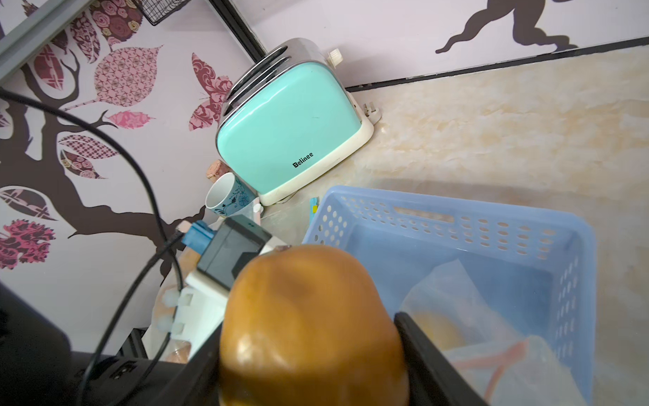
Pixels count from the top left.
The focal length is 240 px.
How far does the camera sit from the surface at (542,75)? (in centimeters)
Approximately 34.4 centimeters
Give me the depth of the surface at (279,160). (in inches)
Approximately 17.1 inches
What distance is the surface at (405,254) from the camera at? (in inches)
Approximately 12.4 inches
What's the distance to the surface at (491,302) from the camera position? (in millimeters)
Approximately 247 millimeters
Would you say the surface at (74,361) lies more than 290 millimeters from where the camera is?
No
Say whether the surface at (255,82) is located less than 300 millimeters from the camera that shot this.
No
